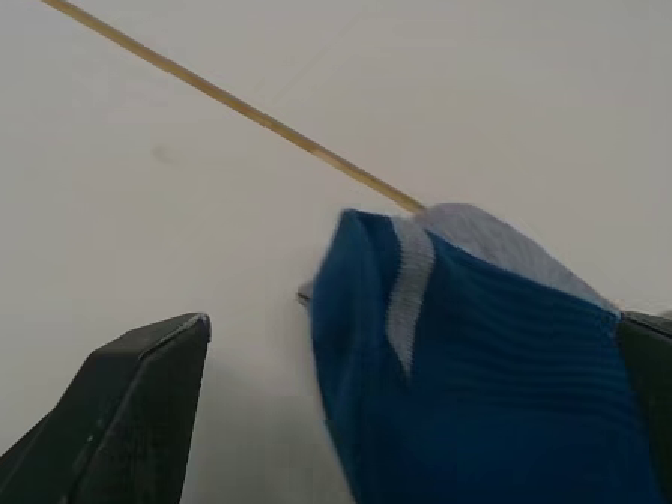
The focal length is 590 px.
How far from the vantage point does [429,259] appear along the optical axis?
146 mm

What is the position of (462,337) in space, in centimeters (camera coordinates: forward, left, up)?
(13.7, -3.0, -2.0)

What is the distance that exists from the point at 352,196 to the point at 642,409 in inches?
4.48

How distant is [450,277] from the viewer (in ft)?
0.472

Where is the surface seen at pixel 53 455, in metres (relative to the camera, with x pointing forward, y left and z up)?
(0.061, 0.029, -0.021)

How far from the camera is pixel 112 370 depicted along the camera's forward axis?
73 millimetres

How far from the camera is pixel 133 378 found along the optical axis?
71 mm

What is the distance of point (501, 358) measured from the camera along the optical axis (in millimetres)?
136

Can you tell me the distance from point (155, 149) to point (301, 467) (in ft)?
0.352

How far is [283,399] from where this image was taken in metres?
0.128

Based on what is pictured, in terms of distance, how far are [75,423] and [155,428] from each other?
0.50 inches

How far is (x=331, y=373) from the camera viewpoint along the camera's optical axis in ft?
0.419

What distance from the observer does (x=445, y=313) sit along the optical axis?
0.140 meters

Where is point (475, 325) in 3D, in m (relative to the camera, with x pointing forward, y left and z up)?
(0.139, -0.033, -0.018)

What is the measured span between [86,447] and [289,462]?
6.5 centimetres

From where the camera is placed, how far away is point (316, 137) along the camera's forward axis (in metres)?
0.203
